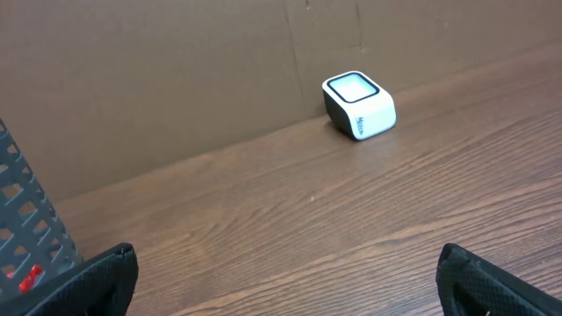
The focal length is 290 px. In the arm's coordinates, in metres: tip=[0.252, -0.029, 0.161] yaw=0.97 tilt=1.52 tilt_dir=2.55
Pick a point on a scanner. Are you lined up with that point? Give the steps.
Scanner: at (359, 105)
Where the gripper would land, going straight down: below the image
Gap right in the image: about 0.111 m
Gap up in the image: about 0.403 m
Image right, in the arm's axes = (cos(yaw), sin(yaw)) = (cos(0.97), sin(0.97)) = (0.565, 0.825)
Image up, in the arm's axes = (-sin(yaw), cos(yaw)) = (-0.825, 0.565)
Move = gap right * image right + gap up * image up = 0.111 * (0.565, 0.825) + 0.403 * (-0.825, 0.565) = (-0.270, 0.319) m
Target = tip + move = (0.252, -0.029) + (-0.270, 0.319) = (-0.018, 0.290) m
Distance to move = sqrt((-0.270)^2 + 0.319^2) = 0.418 m
Lined up (within 0.02 m)? 0.418 >= 0.02, so no
